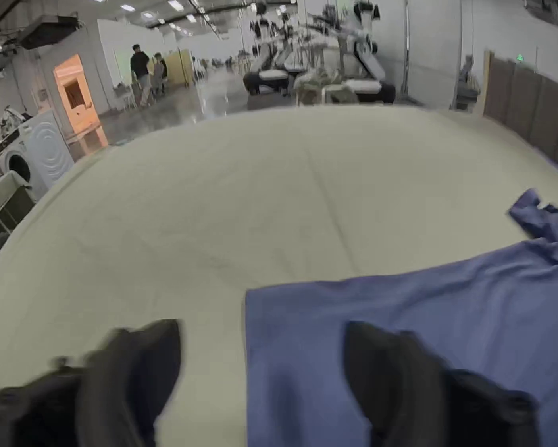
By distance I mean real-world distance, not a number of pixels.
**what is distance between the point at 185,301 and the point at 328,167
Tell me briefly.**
Roughly 313 mm.

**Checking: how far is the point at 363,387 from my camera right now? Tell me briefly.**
Roughly 75 mm.

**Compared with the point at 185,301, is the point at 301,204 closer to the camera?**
nope

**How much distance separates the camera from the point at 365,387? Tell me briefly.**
Close to 73 mm.

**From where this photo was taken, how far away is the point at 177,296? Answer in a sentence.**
The camera is 215 mm from the point at 177,296.

